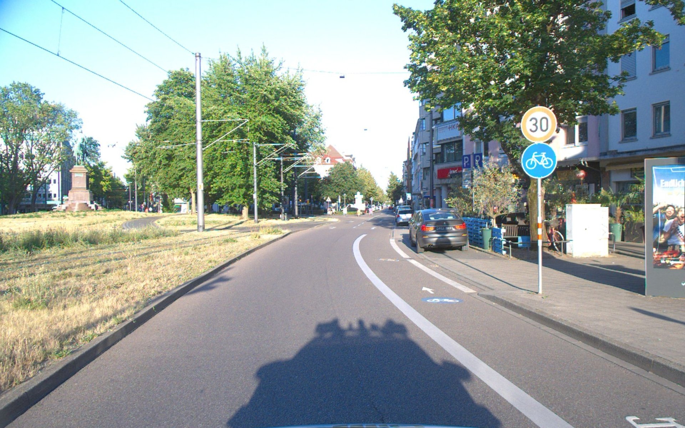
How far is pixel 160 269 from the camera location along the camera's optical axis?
13.2 m

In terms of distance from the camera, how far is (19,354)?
5.42 m

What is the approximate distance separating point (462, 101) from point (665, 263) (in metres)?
10.8

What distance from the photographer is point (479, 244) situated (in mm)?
22167

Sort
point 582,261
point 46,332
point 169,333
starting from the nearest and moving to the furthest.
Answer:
point 46,332, point 169,333, point 582,261

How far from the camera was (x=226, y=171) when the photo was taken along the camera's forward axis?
185 feet

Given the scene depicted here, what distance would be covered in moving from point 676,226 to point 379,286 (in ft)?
18.0

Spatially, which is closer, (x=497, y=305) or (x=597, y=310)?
(x=597, y=310)

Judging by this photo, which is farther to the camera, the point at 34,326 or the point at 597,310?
the point at 597,310

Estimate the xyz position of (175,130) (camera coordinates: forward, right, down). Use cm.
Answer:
(6385, -1915, -843)

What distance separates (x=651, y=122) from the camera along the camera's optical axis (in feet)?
91.3

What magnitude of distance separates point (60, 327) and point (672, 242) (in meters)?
9.54

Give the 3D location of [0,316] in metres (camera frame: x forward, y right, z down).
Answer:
(7.34, -4.42, 1.28)

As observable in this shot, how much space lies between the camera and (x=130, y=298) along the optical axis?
8.93m

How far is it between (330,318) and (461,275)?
633cm

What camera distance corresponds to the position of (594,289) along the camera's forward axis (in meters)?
10.5

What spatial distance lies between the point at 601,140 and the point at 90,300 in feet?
93.8

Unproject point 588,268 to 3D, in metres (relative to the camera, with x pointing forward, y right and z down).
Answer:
(13.76, 5.73, 1.32)

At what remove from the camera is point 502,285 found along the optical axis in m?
11.8

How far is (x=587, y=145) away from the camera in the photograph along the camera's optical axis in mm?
31929

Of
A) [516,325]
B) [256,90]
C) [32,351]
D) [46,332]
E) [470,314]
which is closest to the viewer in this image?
[32,351]

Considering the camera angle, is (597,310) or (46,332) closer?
(46,332)

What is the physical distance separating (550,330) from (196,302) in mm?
5507
